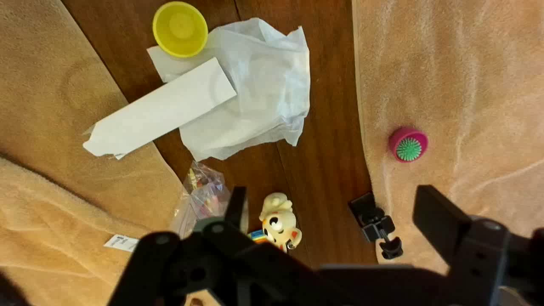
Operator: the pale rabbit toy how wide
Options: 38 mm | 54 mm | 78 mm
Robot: 54 mm
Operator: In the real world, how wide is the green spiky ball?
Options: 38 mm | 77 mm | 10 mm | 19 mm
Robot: 38 mm
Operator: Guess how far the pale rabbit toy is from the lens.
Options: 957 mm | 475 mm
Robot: 475 mm
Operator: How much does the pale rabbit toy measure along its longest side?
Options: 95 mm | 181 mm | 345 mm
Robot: 95 mm
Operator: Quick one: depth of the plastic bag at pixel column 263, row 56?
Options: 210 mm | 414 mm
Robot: 414 mm
